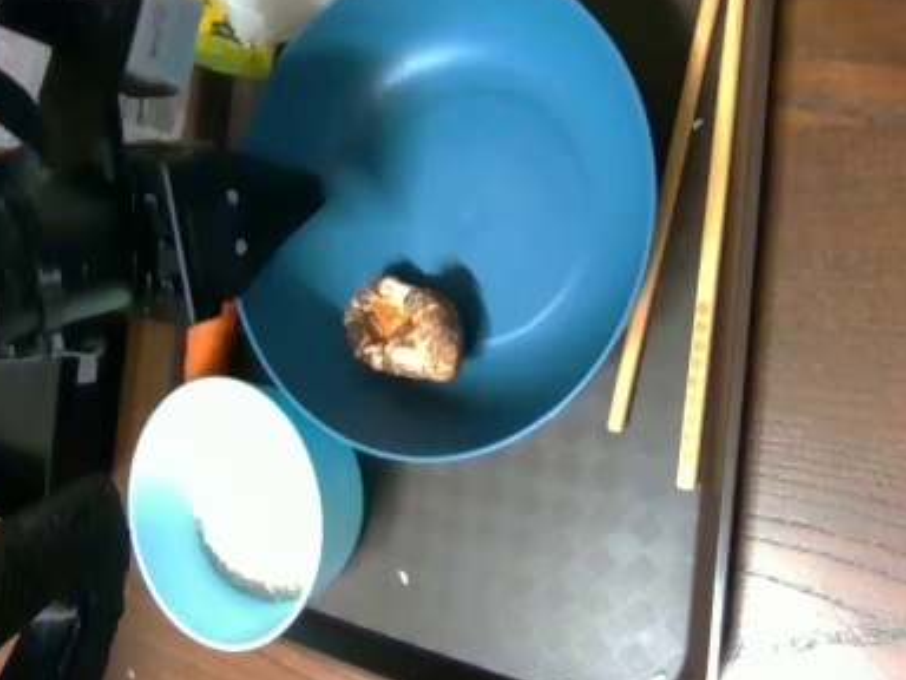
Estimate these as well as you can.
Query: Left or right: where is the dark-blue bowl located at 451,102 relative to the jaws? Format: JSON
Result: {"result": "left"}
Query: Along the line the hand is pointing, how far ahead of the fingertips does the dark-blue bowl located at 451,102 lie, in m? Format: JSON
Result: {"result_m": 0.279}
